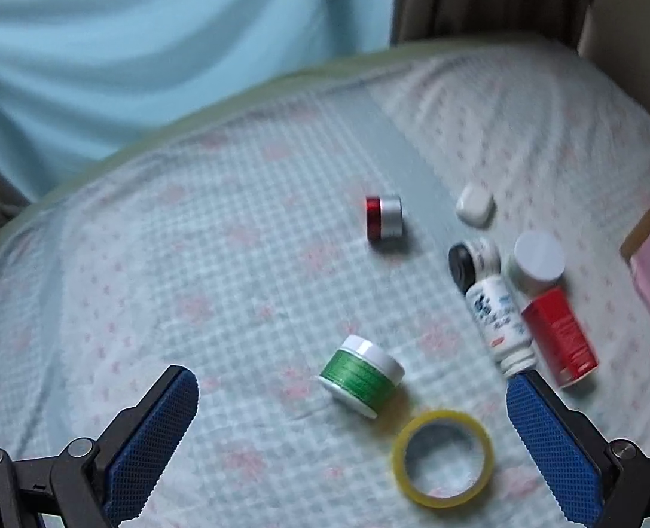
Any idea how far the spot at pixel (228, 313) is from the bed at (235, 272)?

~0.056 m

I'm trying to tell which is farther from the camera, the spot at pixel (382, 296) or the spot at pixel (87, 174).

The spot at pixel (87, 174).

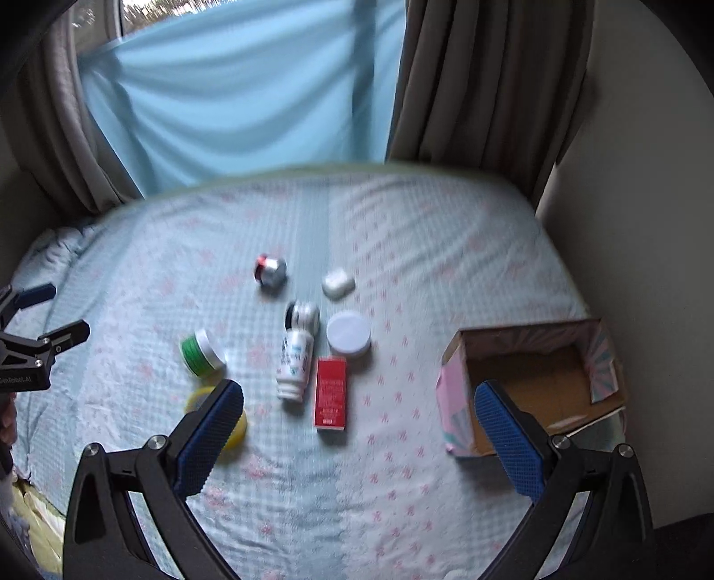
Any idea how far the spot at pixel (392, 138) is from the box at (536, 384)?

~0.762 m

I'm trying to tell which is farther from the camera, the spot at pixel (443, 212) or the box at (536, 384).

The spot at pixel (443, 212).

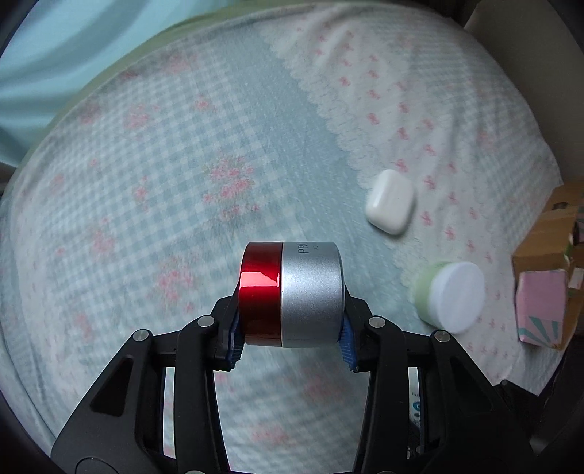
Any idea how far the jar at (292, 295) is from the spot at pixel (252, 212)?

~0.125 m

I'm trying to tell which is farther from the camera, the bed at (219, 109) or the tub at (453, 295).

The bed.

